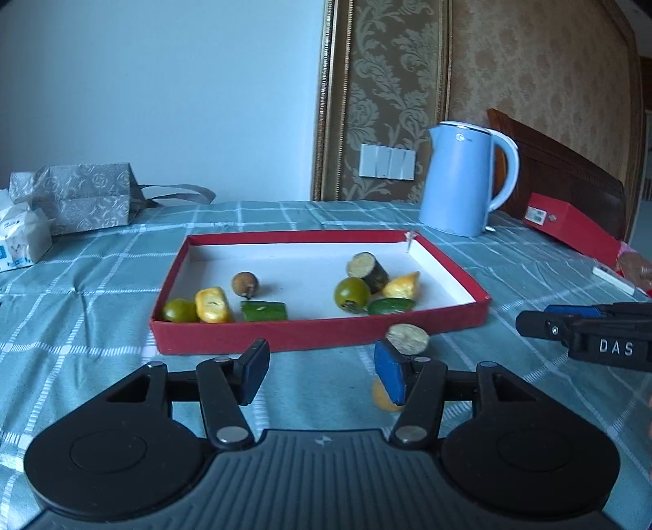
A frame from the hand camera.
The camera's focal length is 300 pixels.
The distance between the camera and the grey gift bag at <78, 198> comes out to 16.3 in.
The photo places the brown longan at <245, 283> at a depth of 11.3 in.
For the blue kettle at <465, 179> versus the green round fruit at <351, 294>, the deeper object is the blue kettle.
